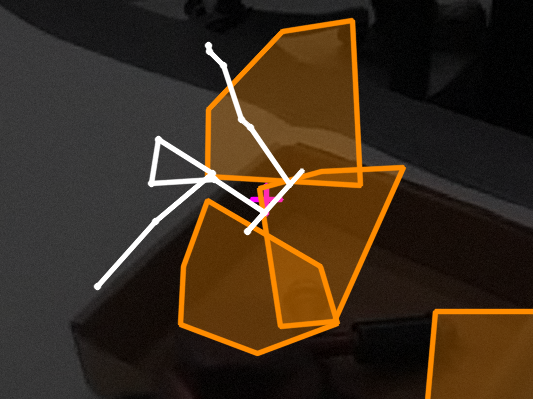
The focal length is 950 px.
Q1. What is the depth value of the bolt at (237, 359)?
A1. 10.2 cm

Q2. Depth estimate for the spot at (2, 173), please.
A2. 53.5 cm

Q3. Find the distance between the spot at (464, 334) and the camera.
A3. 42.6 cm

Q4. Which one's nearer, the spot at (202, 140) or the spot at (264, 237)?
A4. The spot at (264, 237)

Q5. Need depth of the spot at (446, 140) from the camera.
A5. 54.9 cm

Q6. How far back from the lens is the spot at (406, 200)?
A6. 45.0 cm

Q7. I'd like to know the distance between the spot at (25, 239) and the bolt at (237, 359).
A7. 40.6 cm

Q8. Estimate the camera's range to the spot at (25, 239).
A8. 48.9 cm

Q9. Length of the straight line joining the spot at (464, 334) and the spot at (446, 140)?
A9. 15.5 cm

